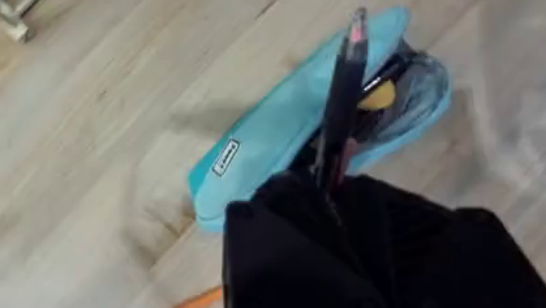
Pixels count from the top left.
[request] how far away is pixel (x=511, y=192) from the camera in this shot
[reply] 45.0 centimeters
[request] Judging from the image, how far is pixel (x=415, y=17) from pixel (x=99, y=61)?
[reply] 29.7 centimeters
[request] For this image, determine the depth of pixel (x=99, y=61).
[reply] 43.6 centimeters
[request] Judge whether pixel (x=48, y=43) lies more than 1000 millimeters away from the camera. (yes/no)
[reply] no
